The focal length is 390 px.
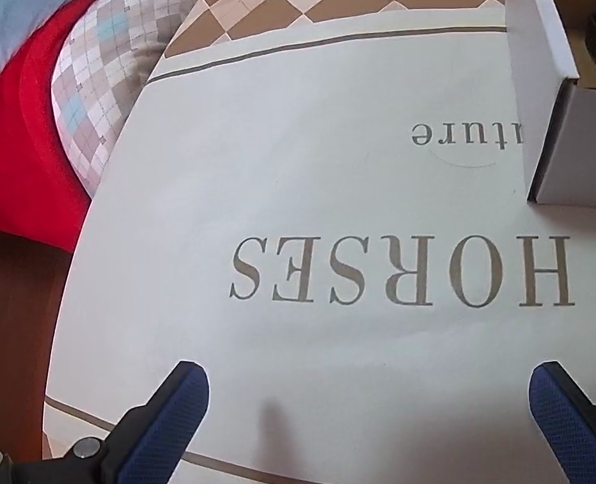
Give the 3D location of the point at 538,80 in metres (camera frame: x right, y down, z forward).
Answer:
(0.076, -0.055, 0.103)

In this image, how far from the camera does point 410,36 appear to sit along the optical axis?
19.2 cm

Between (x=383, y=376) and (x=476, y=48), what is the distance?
169mm

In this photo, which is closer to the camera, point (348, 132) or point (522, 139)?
point (522, 139)

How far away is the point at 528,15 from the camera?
4.07 inches

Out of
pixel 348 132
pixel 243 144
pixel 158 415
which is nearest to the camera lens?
pixel 158 415

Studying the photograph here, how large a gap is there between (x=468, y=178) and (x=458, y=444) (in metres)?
0.106

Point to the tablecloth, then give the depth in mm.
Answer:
(364, 174), 169 mm

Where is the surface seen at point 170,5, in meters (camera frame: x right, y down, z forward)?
(-0.137, -0.232, 0.327)

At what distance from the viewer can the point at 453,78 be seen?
0.171 metres

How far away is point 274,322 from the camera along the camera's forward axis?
160 mm

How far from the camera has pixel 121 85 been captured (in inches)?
11.62

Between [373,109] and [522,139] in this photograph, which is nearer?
[522,139]

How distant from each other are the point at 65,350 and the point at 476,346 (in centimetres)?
22.3

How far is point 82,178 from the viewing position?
0.330 metres

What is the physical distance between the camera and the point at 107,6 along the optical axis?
30.1 cm

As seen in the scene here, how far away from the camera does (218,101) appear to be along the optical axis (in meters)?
0.224

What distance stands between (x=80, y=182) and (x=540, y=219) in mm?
375
